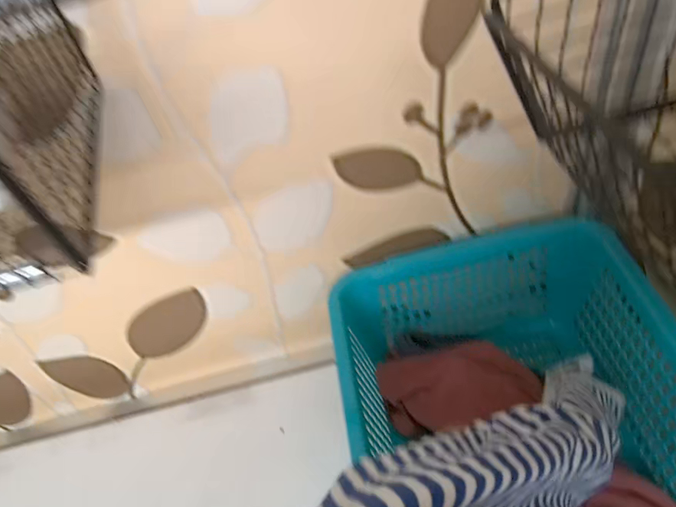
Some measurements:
Range to the spot at <372, 138> in centimeters? 43.7 centimetres
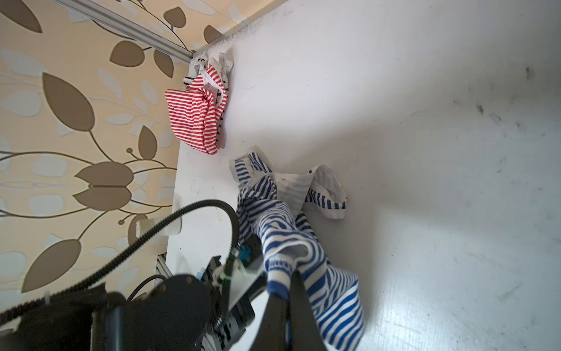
Range to the spot at <333, 167> in centimeters? 28.4 centimetres
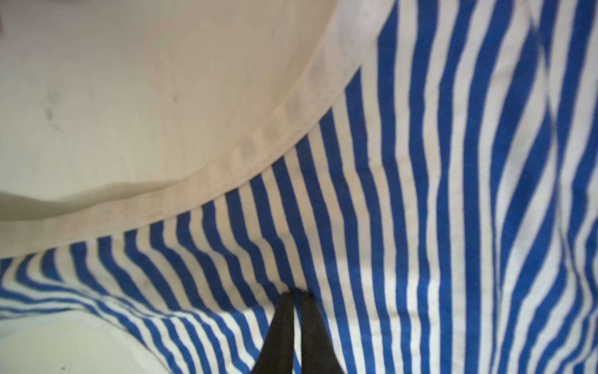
Range to the spot at <541, 334> in centimeters? 9.5 centimetres
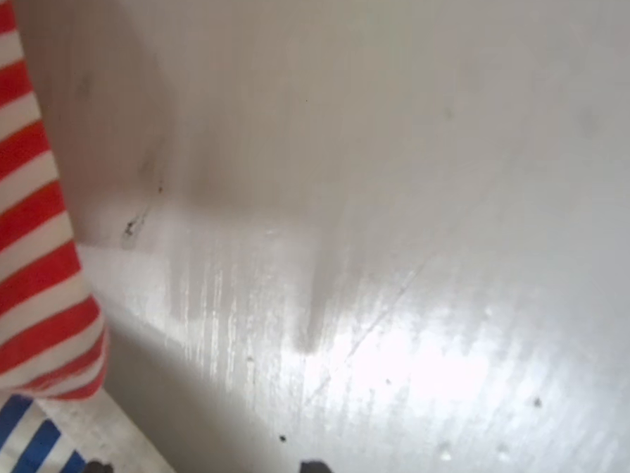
Range to the spot at <241, 382> in centimeters? 12.0 centimetres
